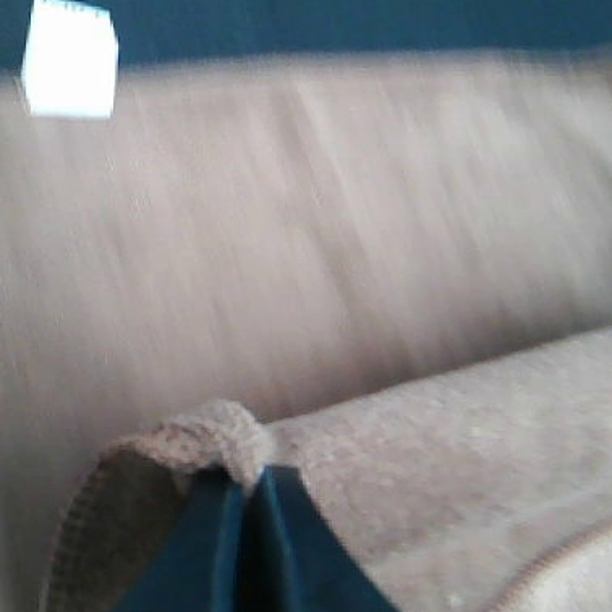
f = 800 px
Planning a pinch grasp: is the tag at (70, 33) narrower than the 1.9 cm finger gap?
No.
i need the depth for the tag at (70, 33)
28.3 cm.
